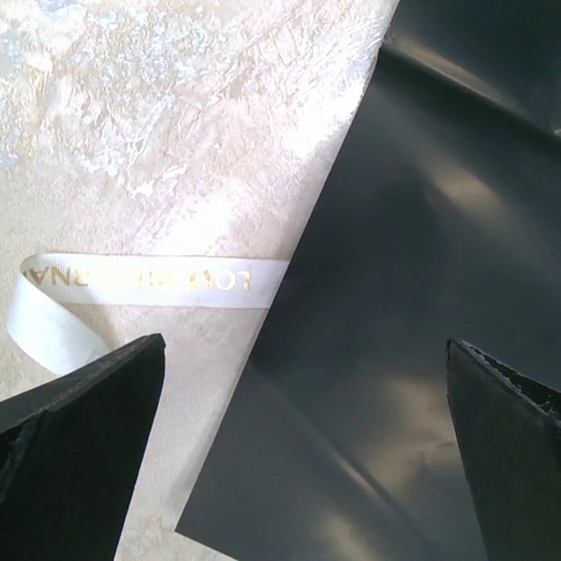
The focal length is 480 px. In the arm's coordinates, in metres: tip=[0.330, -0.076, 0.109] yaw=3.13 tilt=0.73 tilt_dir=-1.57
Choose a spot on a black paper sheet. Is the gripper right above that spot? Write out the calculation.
Black paper sheet: pixel (513, 207)
Spot straight below the gripper: (311, 295)
Offset right in the picture ≈ 0.099 m
Offset up in the picture ≈ 0.044 m
Picture right, in the arm's axes = (cos(yaw), sin(yaw)) = (cos(3.13), sin(3.13)) = (-1.000, 0.012)
Picture up, in the arm's axes = (-sin(yaw), cos(yaw)) = (-0.012, -1.000)
Move = offset right * picture right + offset up * picture up = 0.099 * (-1.000, 0.012) + 0.044 * (-0.012, -1.000) = (-0.100, -0.043) m
Target = tip + move = (0.330, -0.076) + (-0.100, -0.043) = (0.230, -0.119) m
Length of the move = sqrt((-0.100)^2 + (-0.043)^2) = 0.109 m
Lined up (within 0.02 m)? 0.109 >= 0.02, so no
